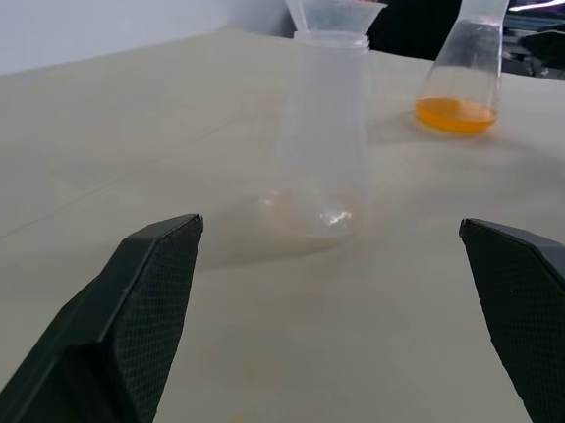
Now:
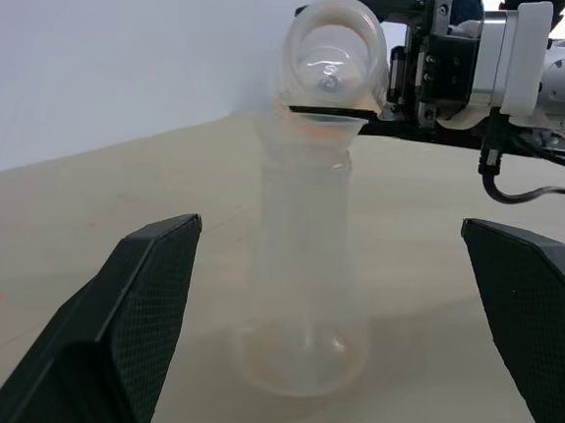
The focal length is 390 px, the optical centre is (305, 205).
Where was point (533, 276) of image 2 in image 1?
on the gripper
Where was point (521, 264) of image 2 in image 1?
on the gripper
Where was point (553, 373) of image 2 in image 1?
on the gripper
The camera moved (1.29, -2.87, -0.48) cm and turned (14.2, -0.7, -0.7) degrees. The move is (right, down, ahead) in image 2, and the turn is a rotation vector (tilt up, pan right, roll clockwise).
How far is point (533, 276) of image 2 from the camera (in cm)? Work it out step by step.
Same point in image 1: it moves with the camera, so can't triangulate
Estimated depth ≈ 7.3 cm
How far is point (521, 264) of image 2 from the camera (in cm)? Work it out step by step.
Same point in image 1: it moves with the camera, so can't triangulate
Estimated depth ≈ 7.7 cm
